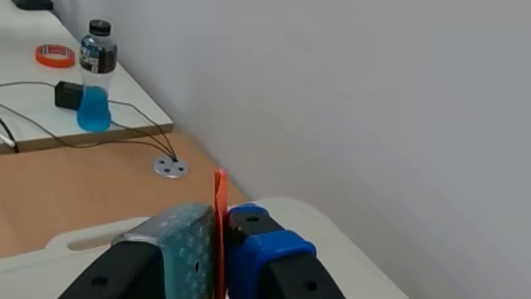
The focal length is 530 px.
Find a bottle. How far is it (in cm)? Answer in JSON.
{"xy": [97, 47], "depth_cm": 97.8}
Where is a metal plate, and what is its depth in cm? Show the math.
Pixel: (165, 168)
Edges: (153, 164), (188, 171)
Size in pixels = √((188 − 153)² + (171 − 164)²) = 36 px
True size ≈ 7.3 cm
Depth = focal length × true size / size in pixels = 530 × 7.3 / 36 = 107.5 cm
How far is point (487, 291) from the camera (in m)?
0.698
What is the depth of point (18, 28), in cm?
135.8
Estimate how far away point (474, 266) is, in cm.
70.6
